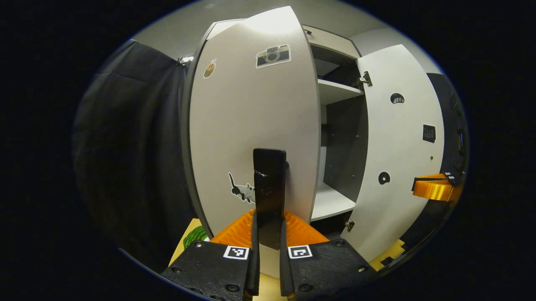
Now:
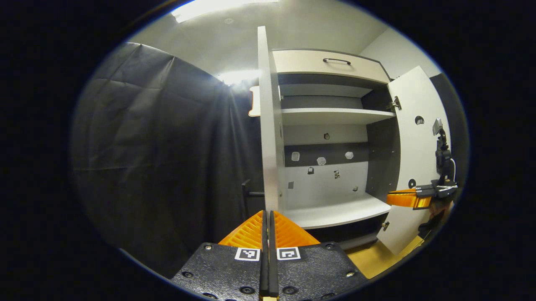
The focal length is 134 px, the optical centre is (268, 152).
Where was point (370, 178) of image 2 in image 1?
[329, 167]
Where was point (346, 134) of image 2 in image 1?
hidden
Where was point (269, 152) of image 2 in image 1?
moved
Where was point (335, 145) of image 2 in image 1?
hidden
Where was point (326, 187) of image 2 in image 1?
hidden
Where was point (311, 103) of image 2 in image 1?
hidden
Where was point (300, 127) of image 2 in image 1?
hidden
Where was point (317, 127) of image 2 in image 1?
hidden
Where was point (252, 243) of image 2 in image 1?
on the gripper
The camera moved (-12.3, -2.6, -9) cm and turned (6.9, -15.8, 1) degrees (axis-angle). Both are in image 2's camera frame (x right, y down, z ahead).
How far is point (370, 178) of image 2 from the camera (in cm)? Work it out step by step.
Same point in image 1: (329, 167)
Lens distortion: too large to triangulate
Depth ≈ 56.7 cm
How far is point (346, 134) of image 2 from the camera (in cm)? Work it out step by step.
Same point in image 1: hidden, so can't triangulate
Depth ≈ 62.3 cm
